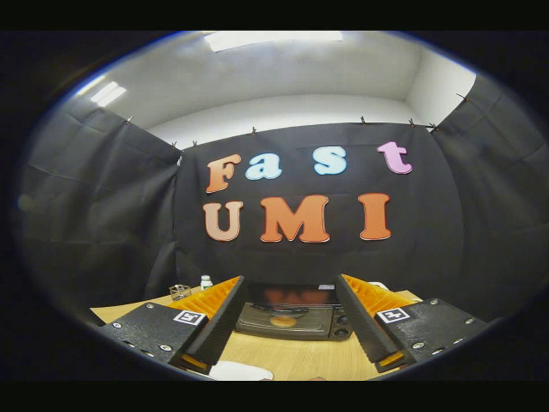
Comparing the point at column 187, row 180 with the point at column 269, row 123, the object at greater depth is the point at column 269, row 123.
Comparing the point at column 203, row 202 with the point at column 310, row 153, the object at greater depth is the point at column 203, row 202.
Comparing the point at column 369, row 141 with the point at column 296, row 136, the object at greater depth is the point at column 296, row 136.
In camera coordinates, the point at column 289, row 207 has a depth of 107.0 centimetres.
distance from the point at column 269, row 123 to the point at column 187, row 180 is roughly 134.4 centimetres
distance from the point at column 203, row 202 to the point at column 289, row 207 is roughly 64.7 centimetres
